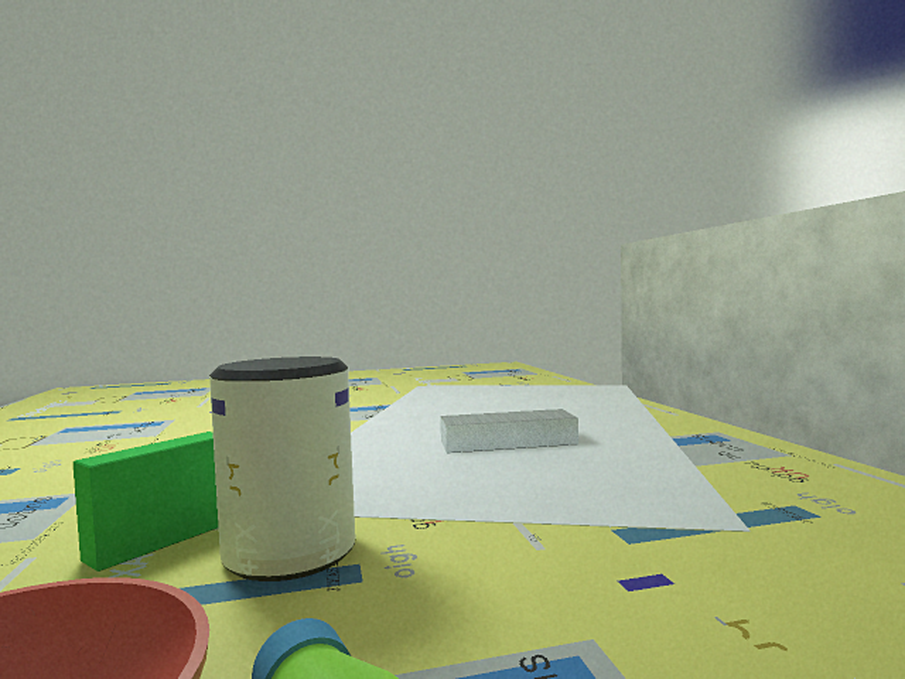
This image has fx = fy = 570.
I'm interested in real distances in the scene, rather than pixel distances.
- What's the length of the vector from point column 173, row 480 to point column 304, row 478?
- around 10.6 cm
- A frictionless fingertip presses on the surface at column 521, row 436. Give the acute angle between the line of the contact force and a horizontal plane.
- around 0 deg
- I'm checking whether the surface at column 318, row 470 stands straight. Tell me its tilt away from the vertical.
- around 0 deg
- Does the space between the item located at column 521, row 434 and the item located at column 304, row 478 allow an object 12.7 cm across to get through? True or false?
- true
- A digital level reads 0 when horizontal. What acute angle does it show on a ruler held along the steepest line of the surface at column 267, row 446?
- around 90 deg
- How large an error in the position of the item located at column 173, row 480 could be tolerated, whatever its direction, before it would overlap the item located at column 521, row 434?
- around 20.6 cm
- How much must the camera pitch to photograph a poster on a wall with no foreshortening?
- around 4 deg
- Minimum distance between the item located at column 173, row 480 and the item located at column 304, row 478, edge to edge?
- around 3.3 cm
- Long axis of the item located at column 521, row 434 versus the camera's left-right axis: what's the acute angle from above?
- around 8 deg
